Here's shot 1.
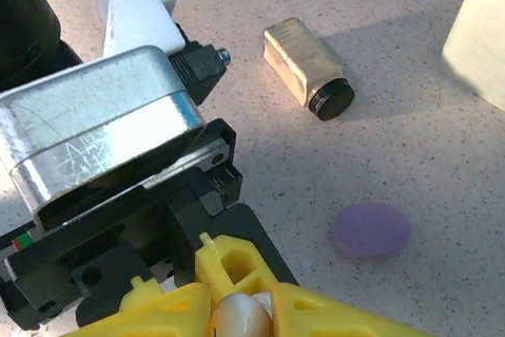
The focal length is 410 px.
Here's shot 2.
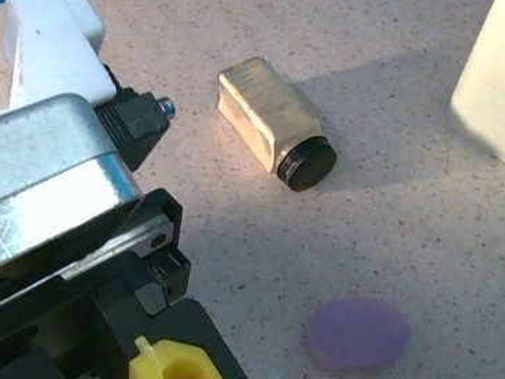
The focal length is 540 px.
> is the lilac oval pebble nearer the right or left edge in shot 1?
Right.
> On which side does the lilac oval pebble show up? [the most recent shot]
Right.
